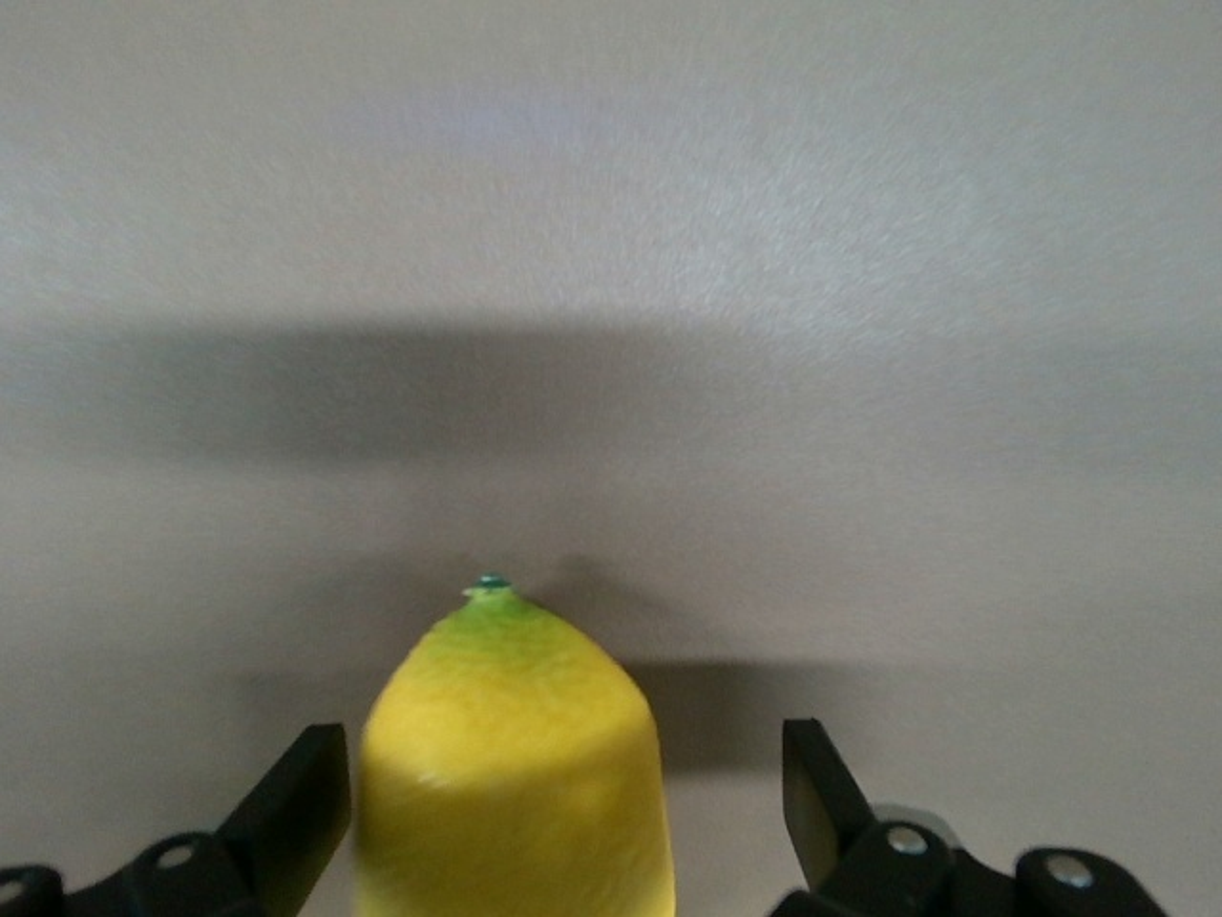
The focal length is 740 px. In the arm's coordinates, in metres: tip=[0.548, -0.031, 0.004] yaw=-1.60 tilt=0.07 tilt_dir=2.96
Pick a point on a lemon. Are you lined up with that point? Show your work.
Lemon: at (512, 765)
Going straight down, the gripper lands at: (567, 730)
Offset right in the image ≈ -0.006 m
Offset up in the image ≈ 0.018 m (measured parallel to the ground, though from here the point appears below the landing spot)
Image right, in the arm's axes = (cos(yaw), sin(yaw)) = (cos(-1.60), sin(-1.60)) = (-0.029, -1.000)
Image up, in the arm's axes = (-sin(yaw), cos(yaw)) = (1.000, -0.029)
Move = offset right × image right + offset up × image up = -0.006 × (-0.029, -1.000) + 0.018 × (1.000, -0.029) = (0.018, 0.005) m
Target = tip + move = (0.548, -0.031) + (0.018, 0.005) = (0.566, -0.026) m
Distance to move = √(0.018² + 0.005²) = 0.019 m
Lined up (within 0.02 m)? 0.019 < 0.02, so yes
